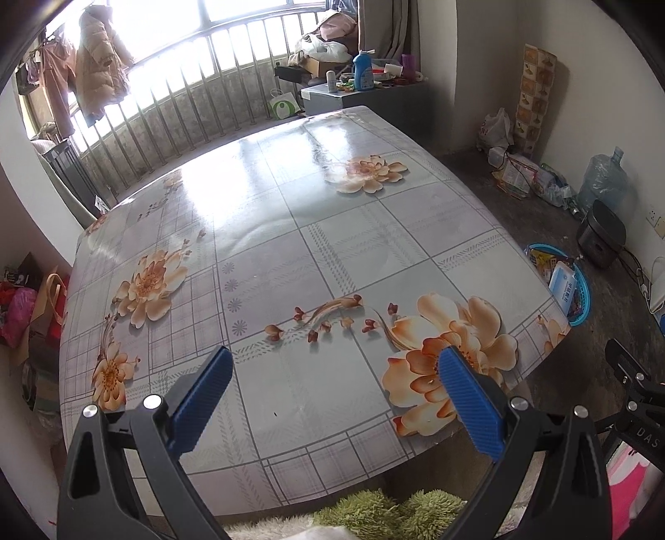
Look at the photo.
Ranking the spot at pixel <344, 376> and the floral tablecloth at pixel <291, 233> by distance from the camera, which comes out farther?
The floral tablecloth at pixel <291, 233>, by depth.

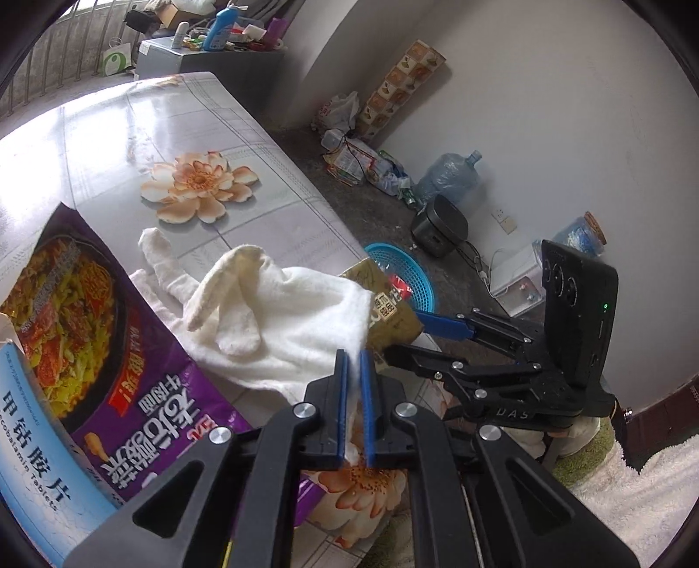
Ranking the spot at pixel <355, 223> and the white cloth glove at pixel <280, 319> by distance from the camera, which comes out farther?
The spot at pixel <355, 223>, by depth.

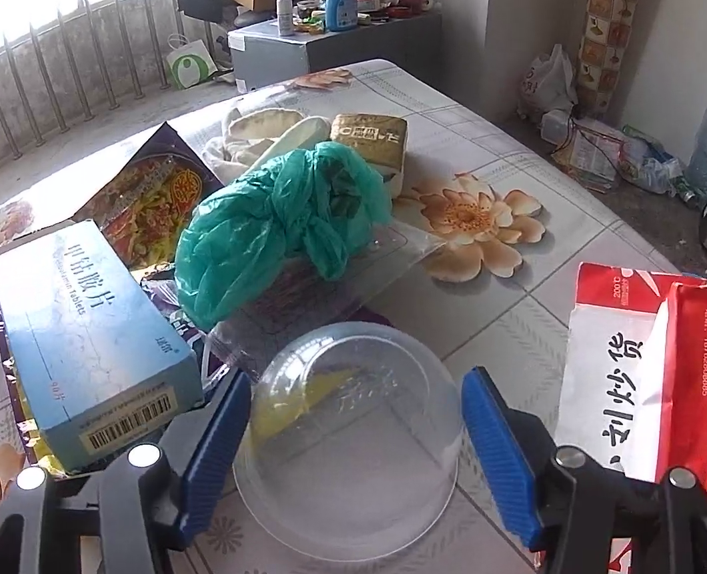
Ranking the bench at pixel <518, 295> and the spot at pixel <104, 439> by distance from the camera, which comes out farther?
The bench at pixel <518, 295>, by depth.

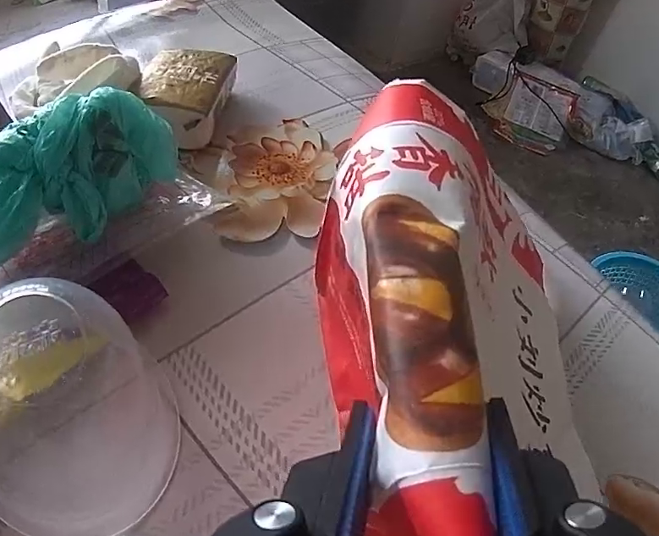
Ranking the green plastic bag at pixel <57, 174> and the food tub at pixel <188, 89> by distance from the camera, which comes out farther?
The food tub, by depth.

